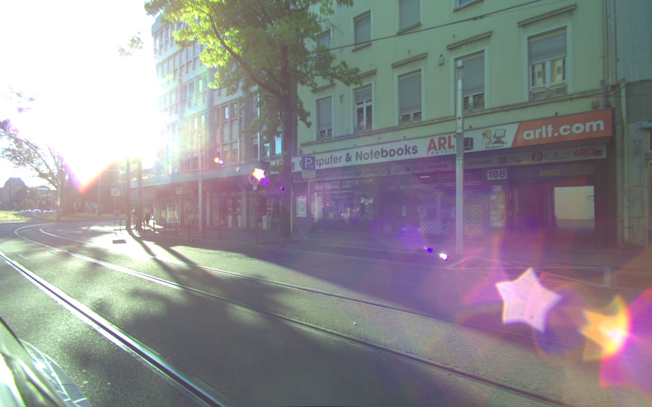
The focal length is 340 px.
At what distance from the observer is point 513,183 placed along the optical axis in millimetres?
12673

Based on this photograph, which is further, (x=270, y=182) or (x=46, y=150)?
(x=46, y=150)

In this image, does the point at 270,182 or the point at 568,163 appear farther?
the point at 270,182

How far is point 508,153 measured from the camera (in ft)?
40.6

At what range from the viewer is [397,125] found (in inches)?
610

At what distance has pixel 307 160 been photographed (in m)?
14.6

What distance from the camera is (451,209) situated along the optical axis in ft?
47.2

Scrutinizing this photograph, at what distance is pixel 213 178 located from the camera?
2660 centimetres

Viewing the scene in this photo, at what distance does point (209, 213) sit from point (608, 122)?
78.7ft

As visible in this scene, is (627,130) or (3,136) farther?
(3,136)

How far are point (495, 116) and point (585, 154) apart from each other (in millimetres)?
3111

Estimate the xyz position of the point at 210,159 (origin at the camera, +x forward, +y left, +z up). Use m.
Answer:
(25.08, 8.22, 3.06)

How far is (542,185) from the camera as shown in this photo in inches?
728

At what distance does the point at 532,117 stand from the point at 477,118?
9.60ft

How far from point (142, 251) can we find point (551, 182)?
22.8 metres

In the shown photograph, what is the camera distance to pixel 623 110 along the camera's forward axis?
33.5 ft

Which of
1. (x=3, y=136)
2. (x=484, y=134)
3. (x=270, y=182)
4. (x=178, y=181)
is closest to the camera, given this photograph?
(x=484, y=134)

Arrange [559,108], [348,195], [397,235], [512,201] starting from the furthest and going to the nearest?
[348,195] → [397,235] → [512,201] → [559,108]

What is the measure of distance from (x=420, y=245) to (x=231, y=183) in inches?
648

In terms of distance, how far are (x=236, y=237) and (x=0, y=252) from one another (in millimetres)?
8114

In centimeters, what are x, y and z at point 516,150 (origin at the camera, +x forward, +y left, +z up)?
(1222, -706, 182)

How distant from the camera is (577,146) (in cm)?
1106

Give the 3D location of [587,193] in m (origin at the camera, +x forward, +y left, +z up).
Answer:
(29.71, -23.37, 0.77)
